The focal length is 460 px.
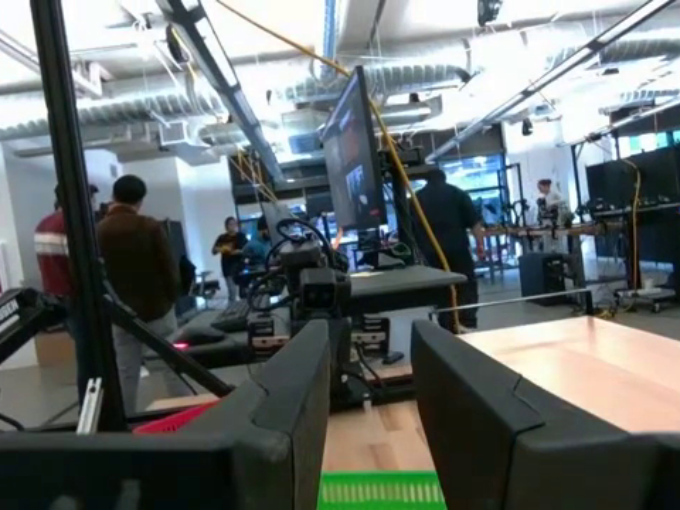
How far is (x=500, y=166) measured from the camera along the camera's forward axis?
524.1 centimetres

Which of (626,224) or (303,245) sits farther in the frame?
(626,224)

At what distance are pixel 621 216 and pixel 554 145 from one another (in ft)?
4.460

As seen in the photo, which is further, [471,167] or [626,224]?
[471,167]

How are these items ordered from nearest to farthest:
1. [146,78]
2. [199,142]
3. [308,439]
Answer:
[308,439] < [146,78] < [199,142]

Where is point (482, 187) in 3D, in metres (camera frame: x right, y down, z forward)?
(1.619, -0.766, 5.249)

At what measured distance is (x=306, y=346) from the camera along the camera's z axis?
8.9 centimetres

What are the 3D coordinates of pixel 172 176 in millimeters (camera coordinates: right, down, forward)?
(-1921, -900, 5212)

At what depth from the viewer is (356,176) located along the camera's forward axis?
1183mm

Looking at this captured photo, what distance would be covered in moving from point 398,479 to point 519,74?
496.3 centimetres

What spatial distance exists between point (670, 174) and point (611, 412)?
4568 millimetres

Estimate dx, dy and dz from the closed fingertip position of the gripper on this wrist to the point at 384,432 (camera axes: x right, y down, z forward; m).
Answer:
(0.053, 0.225, 0.521)

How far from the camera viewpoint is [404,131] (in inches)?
203.45

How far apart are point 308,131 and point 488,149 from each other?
205.9 cm

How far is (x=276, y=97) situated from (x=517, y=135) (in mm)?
2765

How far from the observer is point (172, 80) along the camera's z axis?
4135 mm

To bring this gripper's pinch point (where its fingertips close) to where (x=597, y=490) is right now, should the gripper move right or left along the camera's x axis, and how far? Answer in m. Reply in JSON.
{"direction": "right", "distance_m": 0.017}

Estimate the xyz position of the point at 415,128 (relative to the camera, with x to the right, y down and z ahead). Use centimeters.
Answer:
(84.9, -142.4, 517.1)

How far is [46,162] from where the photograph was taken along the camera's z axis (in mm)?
4733

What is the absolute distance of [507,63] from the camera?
428.2cm

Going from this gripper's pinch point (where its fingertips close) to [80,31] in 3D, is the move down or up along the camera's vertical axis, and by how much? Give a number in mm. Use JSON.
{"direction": "up", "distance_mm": 1717}

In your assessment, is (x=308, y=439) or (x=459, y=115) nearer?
(x=308, y=439)

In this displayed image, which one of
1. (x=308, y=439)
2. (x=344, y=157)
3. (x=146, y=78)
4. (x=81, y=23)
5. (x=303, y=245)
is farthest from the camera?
(x=146, y=78)

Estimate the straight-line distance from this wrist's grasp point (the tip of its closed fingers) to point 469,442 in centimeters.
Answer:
3.9

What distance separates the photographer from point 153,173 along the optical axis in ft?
17.022

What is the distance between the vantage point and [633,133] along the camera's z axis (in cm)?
489.1

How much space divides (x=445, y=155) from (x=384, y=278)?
4.304 m
